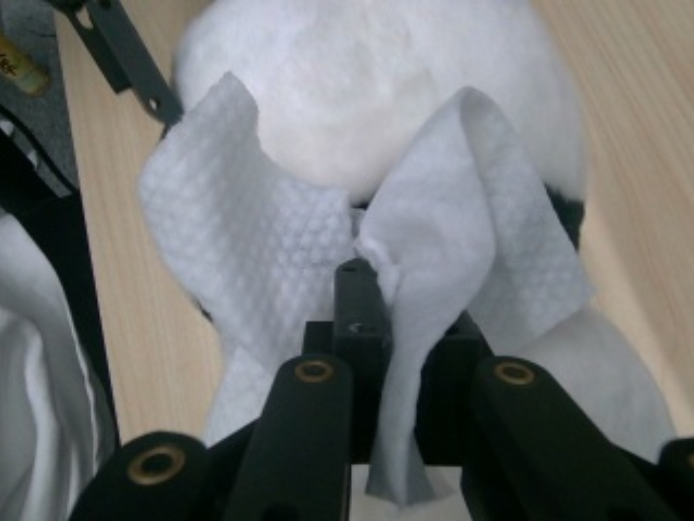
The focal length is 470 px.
Quick one: depth of the white textured wipe near (259, 237)? Tell me briefly.
Maybe 106 millimeters.

Determine whether point (250, 120) is located at a distance greater than 200 millimeters from the camera.
no

Give me the direct distance from point (246, 170) to the white textured wipe near (259, 237). Tell me briefly.
Around 15 millimeters.

Which sits closer to the camera, point (339, 407) or point (246, 170), in this frame? Answer in a sentence.
Point (339, 407) is nearer.

